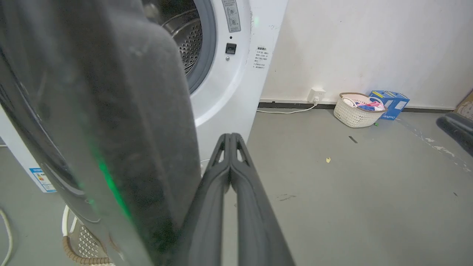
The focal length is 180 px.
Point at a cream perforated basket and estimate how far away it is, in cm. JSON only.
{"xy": [357, 117], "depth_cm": 114.3}
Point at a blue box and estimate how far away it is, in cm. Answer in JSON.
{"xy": [394, 101], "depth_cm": 124.8}
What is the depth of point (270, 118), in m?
1.108
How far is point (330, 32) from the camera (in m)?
0.965
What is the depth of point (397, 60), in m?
1.191
